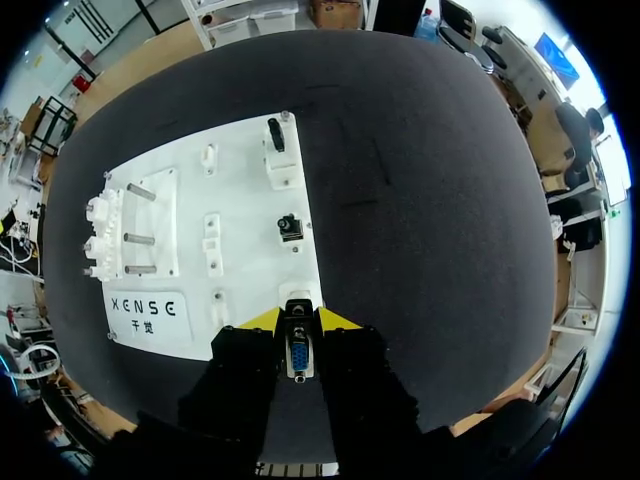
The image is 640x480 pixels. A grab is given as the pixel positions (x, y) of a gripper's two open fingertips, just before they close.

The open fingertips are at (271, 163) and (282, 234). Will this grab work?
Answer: No

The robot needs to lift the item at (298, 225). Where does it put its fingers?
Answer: [[270, 235], [316, 229]]

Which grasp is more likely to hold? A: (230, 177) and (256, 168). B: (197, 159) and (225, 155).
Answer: B

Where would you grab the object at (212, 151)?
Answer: [[196, 162], [225, 156]]

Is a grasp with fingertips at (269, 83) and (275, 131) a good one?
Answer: No

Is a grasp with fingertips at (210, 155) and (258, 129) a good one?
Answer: No

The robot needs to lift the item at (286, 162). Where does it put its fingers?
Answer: [[257, 167], [302, 124]]

